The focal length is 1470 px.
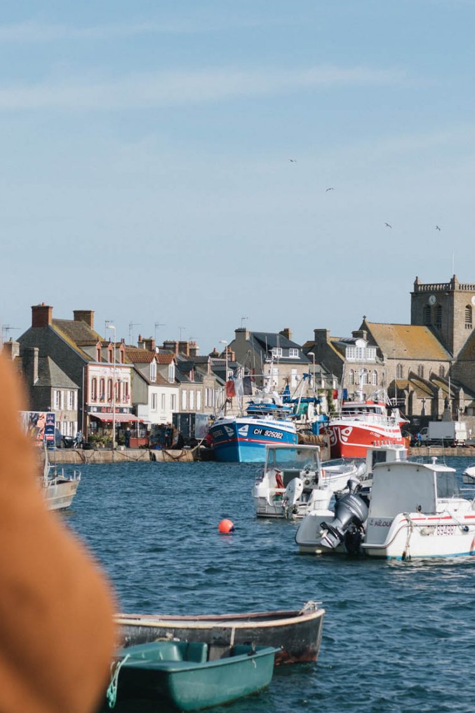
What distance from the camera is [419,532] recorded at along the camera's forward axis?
179ft

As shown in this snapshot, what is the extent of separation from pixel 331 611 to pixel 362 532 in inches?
474

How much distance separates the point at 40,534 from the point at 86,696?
0.24m

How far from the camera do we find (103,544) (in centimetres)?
6089

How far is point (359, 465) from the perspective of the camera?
74.2 m

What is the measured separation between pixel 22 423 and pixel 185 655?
2815cm

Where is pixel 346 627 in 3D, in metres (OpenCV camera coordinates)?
(2.86, 7.17, 39.39)

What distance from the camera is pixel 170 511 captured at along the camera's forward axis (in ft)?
262

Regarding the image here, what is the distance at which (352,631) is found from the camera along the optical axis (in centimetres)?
3874

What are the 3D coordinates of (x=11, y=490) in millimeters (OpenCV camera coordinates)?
(-237, 141, 1530)

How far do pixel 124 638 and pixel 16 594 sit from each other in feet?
91.0

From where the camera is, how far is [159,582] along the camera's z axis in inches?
1891

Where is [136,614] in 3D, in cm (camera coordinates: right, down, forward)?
(-232, 592, 3378)

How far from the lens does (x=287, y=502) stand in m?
71.7

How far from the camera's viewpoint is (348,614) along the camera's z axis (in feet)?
137

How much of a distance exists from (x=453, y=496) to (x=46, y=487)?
61.5 ft

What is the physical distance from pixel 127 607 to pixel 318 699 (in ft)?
39.1

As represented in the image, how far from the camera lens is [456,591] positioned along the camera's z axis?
48.2 metres
